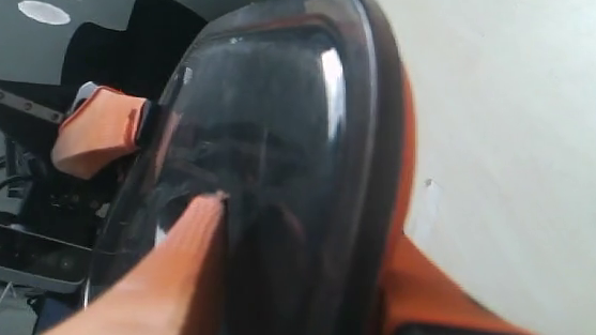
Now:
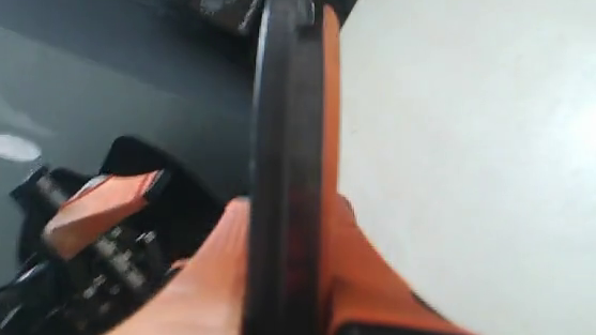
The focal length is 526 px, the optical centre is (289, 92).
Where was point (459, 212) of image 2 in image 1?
[499, 40]
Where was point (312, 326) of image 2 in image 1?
on the gripper
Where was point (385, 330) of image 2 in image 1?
on the gripper
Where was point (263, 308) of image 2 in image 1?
on the gripper
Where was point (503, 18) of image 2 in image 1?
out of view
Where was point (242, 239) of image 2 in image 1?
on the gripper
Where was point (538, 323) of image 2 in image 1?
[577, 145]
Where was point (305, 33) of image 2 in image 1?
moved
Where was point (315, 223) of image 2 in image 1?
on the gripper
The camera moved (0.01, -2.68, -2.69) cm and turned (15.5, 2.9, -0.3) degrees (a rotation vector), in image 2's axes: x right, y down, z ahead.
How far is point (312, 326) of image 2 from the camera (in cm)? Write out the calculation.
Same point in image 1: it moves with the camera, so can't triangulate
Depth by eye ≈ 7.3 cm
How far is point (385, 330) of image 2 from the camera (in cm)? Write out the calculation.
Same point in image 1: it moves with the camera, so can't triangulate
Depth by eye ≈ 6.8 cm
